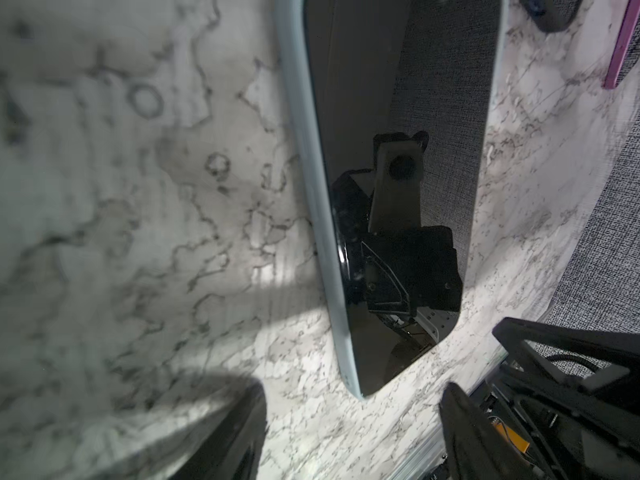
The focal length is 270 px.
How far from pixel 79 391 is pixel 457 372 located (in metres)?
0.277

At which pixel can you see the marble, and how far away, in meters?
(81, 208), 0.055 meters

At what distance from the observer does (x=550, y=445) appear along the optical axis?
4.47 inches

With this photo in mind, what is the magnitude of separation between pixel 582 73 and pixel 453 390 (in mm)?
234

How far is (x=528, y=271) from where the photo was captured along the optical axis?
284 mm

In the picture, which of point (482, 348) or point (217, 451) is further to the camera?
point (482, 348)

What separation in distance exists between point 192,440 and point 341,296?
2.47 inches

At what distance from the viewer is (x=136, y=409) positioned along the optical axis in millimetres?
74

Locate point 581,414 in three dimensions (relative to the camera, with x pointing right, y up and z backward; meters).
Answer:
(0.110, -0.069, -0.099)

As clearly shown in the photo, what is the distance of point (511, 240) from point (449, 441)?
18.7cm

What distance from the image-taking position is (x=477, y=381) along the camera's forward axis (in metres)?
0.318

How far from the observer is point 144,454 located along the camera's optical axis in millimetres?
80

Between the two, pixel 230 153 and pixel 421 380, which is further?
pixel 421 380

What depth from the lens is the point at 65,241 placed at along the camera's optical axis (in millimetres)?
55

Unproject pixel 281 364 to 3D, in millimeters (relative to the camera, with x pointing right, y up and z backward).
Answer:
(-13, -43, -100)

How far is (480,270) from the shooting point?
18.8cm

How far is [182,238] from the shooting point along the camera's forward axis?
0.066 metres

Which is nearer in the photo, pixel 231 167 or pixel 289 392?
pixel 231 167
